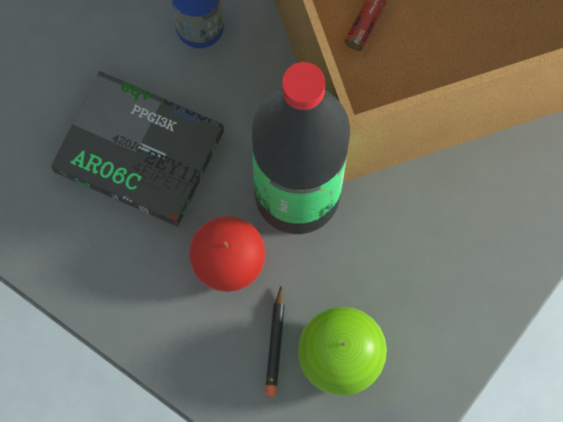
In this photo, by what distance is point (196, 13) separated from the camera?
4.470 ft

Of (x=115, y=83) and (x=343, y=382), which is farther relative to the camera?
(x=115, y=83)

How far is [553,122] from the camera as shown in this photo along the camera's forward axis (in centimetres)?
143.0

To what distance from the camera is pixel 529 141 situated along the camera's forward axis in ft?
4.679

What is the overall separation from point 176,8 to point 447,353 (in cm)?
37.8

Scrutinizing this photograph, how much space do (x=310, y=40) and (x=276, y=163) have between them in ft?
0.467

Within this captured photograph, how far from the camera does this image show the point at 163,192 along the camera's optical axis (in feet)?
4.564

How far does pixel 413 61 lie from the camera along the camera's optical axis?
4.727 ft

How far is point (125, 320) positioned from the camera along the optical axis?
138.4 centimetres

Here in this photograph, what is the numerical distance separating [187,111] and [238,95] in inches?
2.11

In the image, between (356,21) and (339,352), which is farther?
(356,21)

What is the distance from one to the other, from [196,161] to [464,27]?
0.899 ft

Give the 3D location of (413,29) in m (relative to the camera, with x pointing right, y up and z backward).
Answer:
(0.120, 0.165, -1.448)

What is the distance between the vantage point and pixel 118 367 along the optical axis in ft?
4.514

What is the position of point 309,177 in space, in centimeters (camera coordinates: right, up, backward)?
(2.1, 2.6, -122.4)

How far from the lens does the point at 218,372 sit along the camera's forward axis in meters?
1.373

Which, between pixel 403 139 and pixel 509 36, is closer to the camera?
pixel 403 139
